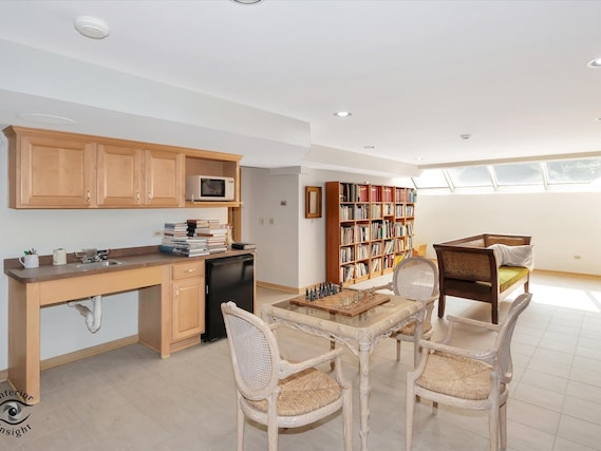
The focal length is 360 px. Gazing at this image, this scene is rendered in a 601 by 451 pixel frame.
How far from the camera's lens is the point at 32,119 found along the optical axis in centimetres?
261

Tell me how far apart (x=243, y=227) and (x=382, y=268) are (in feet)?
9.95

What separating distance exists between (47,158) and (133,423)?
81.9 inches

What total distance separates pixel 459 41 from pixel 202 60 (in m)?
1.56

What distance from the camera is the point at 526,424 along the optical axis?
2.36 meters

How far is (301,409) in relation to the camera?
1.81 meters

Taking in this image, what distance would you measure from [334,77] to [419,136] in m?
2.47

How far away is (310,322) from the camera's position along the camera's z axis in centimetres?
224

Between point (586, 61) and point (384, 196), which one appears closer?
point (586, 61)

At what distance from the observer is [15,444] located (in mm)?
2236

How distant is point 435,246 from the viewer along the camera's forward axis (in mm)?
4701

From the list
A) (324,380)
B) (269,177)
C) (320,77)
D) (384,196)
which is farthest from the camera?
(384,196)

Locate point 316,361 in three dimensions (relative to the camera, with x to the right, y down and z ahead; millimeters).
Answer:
(80, 680, 1817)

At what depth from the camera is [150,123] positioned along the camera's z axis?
2812mm

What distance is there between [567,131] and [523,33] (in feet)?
10.3

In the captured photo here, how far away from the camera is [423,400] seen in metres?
2.69

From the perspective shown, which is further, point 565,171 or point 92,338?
point 565,171

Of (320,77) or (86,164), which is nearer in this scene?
(320,77)

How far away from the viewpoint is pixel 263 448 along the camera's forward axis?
221 centimetres

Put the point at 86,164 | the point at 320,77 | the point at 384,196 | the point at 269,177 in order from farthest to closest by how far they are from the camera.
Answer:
1. the point at 384,196
2. the point at 269,177
3. the point at 86,164
4. the point at 320,77

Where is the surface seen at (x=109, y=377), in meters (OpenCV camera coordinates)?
(-1.58, 1.26, 3.07)

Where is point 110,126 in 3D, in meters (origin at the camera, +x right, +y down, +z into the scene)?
(-1.45, -0.76, 2.83)

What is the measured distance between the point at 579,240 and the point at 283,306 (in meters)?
7.17
